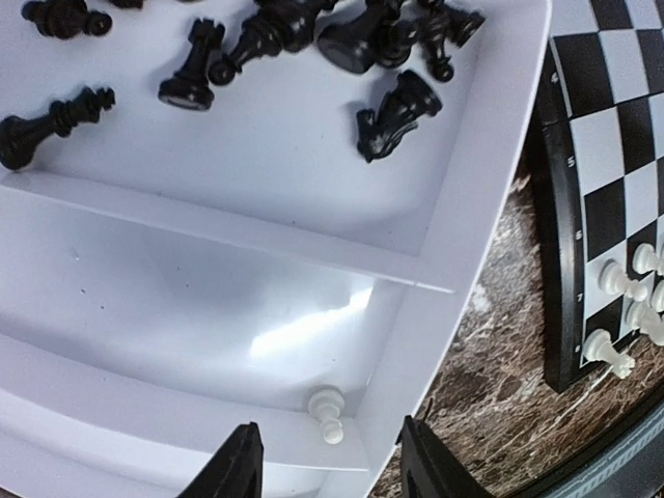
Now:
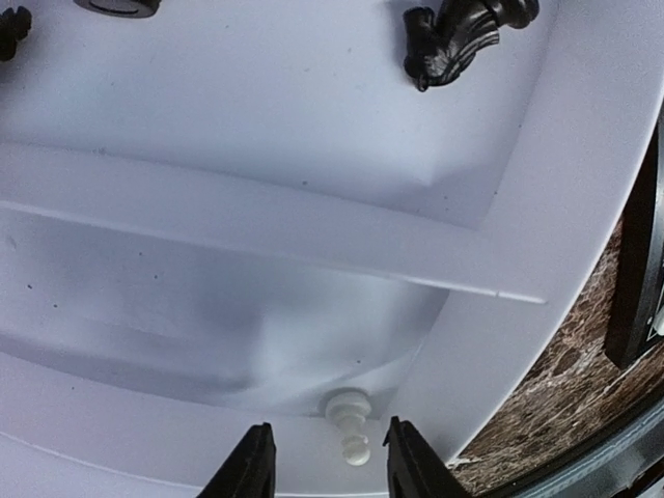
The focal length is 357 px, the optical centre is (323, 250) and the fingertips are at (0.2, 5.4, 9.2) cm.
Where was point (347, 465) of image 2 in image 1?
[326, 445]
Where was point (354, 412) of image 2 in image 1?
[331, 403]
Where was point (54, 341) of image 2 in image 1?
[94, 340]
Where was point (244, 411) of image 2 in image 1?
[241, 404]
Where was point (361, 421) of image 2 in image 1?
[336, 412]
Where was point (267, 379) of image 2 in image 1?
[261, 374]
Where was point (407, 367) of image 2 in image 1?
[371, 370]
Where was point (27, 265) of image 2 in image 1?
[83, 272]
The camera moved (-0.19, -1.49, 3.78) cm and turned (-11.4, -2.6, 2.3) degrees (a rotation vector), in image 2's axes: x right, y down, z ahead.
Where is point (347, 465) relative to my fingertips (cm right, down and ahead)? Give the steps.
In image 1: (326, 445)
Lens distortion: noticeable, but triangulation still works here
Corrected for the turn = (326, 445) rotated by (11.4, 2.6, -2.3) degrees = (347, 361)
Parallax in y = 361 - 465 = -104 px
Pixels from centre = 361 - 250 = 111 px
Depth = (focal length × move down - pixels from centre × move ahead) / parallax = (357 × (-1.49) - 111 × 3.78) / (-104) = (-531.93 - 419.58) / (-104) = -951.51 / (-104) = 9.1 cm
Right of the camera ≈ 0.7 cm
Down from the camera ≈ 6.3 cm
From the fingertips = (right, down, depth) - fingertips = (0.7, 6.3, 9.1) - (0.2, 5.4, 9.2) = (0.5, 0.9, -0.1) cm
Between the fingers? yes
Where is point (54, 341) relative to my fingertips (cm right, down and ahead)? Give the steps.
In image 1: (94, 340)
Lens distortion: noticeable, but triangulation still works here
Corrected for the turn = (94, 340) rotated by (11.4, 2.6, -2.3) degrees = (125, 274)
Parallax in x = 125 - 54 = 71 px
Pixels from centre = 125 - 323 = -198 px
Depth = (focal length × move right - pixels from centre × move ahead) / parallax = (357 × (-0.19) - (-198) × 3.78) / 71 = (-67.83 - (-748.44)) / 71 = 680.61 / 71 = 9.6 cm
Right of the camera ≈ -9.3 cm
Down from the camera ≈ 3.1 cm
From the fingertips = (right, down, depth) - fingertips = (-9.3, 3.1, 9.6) - (0.2, 5.4, 9.2) = (-9.5, -2.3, 0.4) cm
Between the fingers? no
